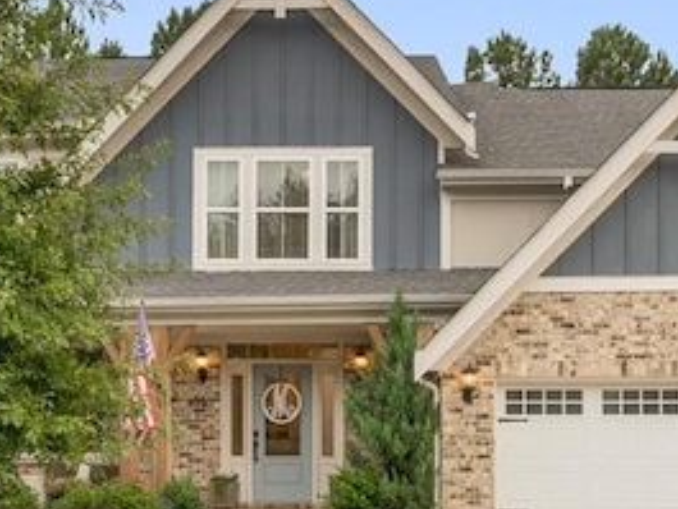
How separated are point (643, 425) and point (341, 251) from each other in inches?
196

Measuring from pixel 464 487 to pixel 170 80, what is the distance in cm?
705

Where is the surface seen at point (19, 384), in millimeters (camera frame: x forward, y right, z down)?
(9143, -2322, 949)

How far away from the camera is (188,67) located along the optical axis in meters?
17.9

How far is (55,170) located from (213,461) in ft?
28.5

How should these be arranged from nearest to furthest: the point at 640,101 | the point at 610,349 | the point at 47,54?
the point at 47,54 < the point at 610,349 < the point at 640,101

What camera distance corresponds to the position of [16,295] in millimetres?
8626

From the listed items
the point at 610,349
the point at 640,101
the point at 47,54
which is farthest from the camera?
the point at 640,101

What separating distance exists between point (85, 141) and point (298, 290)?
6778mm

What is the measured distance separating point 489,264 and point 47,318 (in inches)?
396

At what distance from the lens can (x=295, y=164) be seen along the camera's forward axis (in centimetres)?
1811

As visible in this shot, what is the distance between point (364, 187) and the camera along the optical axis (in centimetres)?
1805

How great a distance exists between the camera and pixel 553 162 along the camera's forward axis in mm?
18392

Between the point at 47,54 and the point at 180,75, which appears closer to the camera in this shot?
the point at 47,54

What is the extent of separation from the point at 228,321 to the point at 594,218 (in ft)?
16.5

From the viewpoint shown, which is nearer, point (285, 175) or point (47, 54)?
point (47, 54)

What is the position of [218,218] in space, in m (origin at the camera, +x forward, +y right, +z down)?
(18.12, -1.74, -0.52)

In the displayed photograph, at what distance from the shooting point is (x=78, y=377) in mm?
9493

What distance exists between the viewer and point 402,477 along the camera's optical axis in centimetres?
1562

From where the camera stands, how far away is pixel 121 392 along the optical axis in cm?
987

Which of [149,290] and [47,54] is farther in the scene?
[149,290]

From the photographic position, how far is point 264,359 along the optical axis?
18.2m

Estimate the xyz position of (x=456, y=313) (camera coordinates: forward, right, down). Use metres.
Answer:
(15.96, 1.51, 0.75)
